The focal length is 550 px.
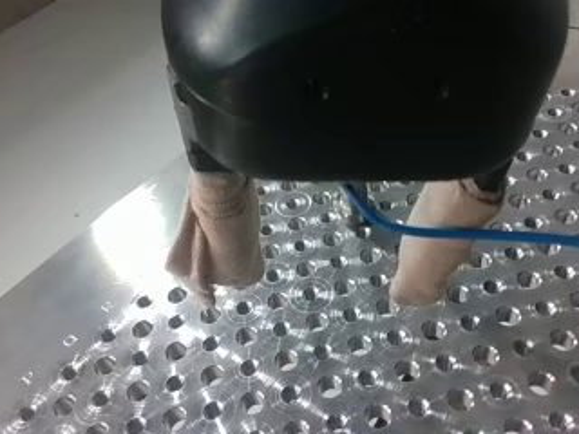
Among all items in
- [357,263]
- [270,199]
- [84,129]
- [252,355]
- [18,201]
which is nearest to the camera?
[252,355]

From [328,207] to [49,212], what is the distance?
1279 mm

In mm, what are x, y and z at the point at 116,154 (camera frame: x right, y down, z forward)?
(-469, -169, 1516)

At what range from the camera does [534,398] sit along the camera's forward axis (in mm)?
180

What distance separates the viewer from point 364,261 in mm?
235

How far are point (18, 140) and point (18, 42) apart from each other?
697 millimetres

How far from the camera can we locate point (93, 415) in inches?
8.01

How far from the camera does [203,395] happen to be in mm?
202

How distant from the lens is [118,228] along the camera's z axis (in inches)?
10.74

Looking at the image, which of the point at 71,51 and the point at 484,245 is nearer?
the point at 484,245

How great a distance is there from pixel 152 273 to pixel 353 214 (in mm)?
95

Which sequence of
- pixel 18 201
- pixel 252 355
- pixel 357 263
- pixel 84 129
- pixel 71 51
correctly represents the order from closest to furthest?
pixel 252 355 → pixel 357 263 → pixel 18 201 → pixel 84 129 → pixel 71 51

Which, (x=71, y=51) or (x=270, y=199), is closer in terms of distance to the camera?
(x=270, y=199)

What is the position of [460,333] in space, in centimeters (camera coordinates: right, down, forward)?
(6.3, 4.3, 20.2)

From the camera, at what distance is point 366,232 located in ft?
0.809

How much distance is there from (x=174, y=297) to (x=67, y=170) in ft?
4.529

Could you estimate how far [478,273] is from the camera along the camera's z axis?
0.720 feet

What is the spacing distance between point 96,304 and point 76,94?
170.7 centimetres

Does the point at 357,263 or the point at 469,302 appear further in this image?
the point at 357,263

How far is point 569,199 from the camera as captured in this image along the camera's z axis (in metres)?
0.240

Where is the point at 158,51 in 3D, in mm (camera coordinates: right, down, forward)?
(-446, -564, 1909)

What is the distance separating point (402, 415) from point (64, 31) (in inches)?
90.12

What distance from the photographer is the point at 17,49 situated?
2.094 meters
